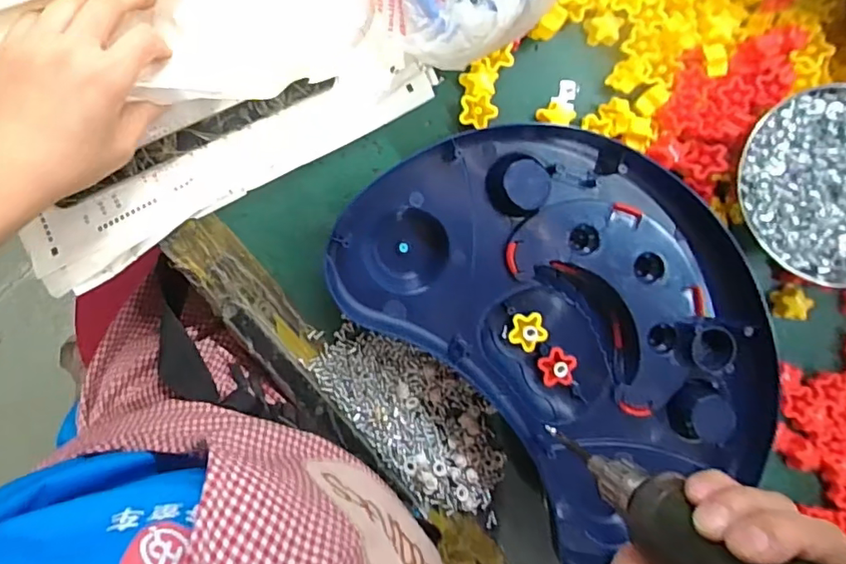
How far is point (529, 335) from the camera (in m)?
0.380
